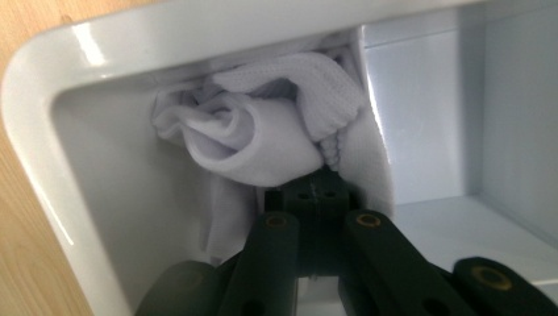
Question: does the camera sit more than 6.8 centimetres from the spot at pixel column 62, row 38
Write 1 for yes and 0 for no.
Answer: 0

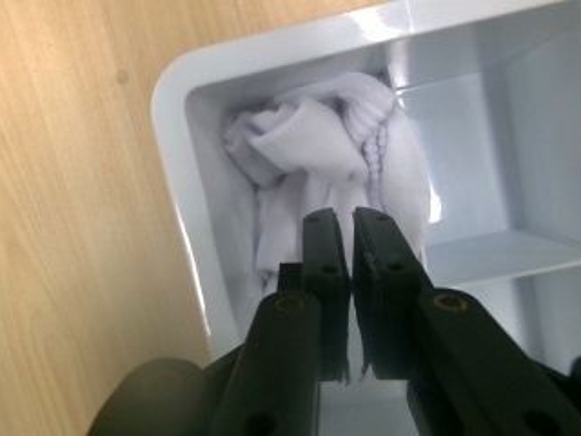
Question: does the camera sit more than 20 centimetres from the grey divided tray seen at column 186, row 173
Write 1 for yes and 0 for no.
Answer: 0

